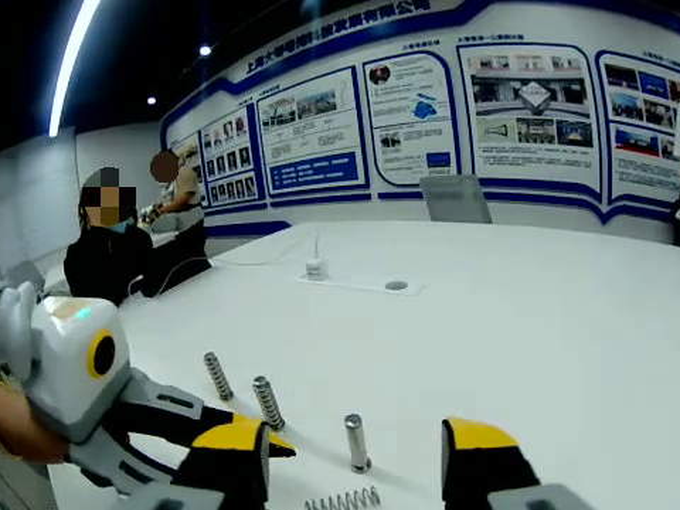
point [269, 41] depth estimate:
244.8 centimeters
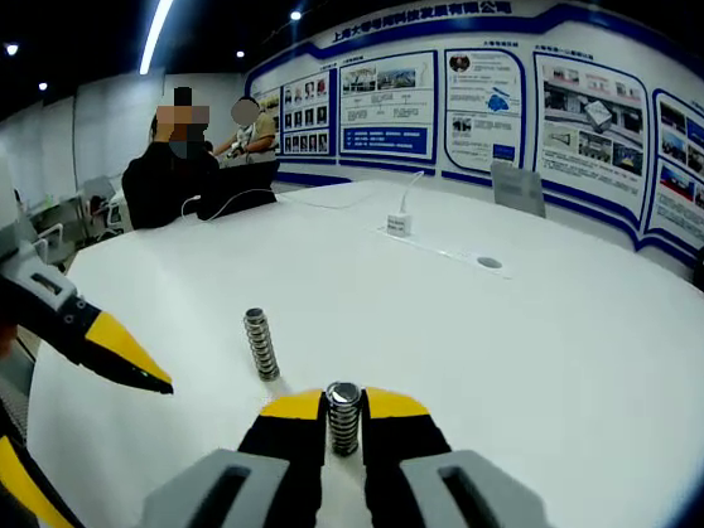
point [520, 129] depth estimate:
148.4 centimeters
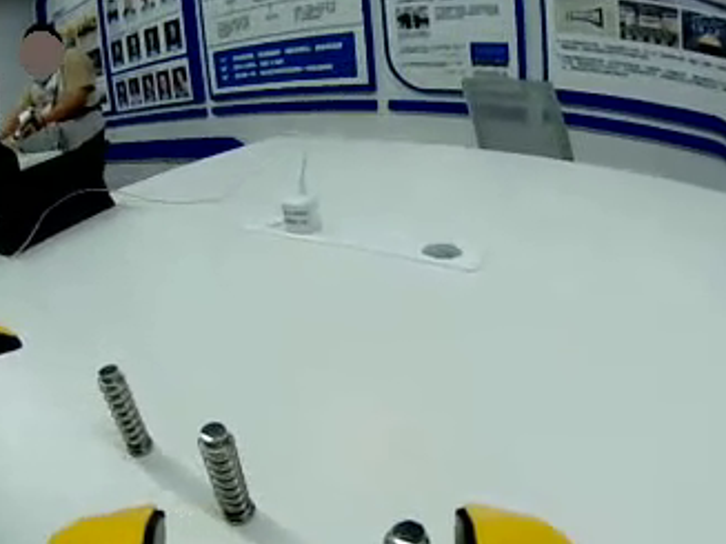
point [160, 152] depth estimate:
328.1 centimeters
